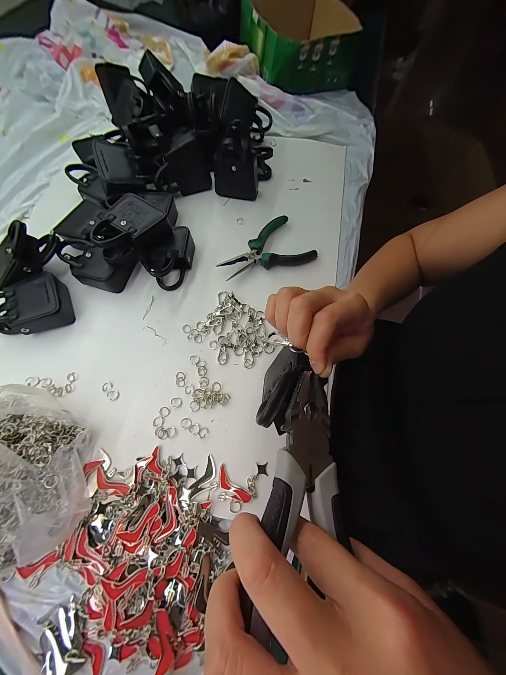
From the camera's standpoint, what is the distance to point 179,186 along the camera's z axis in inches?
16.17

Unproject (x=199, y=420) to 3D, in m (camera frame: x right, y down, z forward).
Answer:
(-0.066, 0.102, 0.275)

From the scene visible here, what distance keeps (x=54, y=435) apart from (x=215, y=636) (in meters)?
0.265

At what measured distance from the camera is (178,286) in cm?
34.6

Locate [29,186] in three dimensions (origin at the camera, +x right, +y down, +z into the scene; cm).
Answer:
(-42.3, -28.5, 41.9)

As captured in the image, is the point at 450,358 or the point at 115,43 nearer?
the point at 450,358

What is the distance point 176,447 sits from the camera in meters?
0.264

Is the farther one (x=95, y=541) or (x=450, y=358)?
(x=450, y=358)

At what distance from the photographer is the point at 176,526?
0.229m

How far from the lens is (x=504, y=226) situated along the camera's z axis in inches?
7.69

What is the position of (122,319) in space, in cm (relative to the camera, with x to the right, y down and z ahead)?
(-19.2, -2.7, 32.7)

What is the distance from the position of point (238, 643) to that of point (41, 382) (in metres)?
0.345

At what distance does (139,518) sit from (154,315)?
0.801ft

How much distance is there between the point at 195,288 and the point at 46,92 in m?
0.604

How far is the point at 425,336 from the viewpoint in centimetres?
38.7

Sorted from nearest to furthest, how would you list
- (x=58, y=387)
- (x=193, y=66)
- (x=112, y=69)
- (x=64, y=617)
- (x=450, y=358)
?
(x=64, y=617)
(x=58, y=387)
(x=450, y=358)
(x=112, y=69)
(x=193, y=66)

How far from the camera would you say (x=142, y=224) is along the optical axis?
30.1 centimetres

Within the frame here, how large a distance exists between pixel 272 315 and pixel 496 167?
1.817 metres

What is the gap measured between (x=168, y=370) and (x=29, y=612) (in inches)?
10.01

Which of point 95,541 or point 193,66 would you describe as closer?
point 95,541

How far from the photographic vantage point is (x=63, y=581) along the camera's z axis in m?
0.220

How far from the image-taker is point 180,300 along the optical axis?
13.41 inches

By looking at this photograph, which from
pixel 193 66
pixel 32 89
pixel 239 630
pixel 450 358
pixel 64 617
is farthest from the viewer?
pixel 193 66
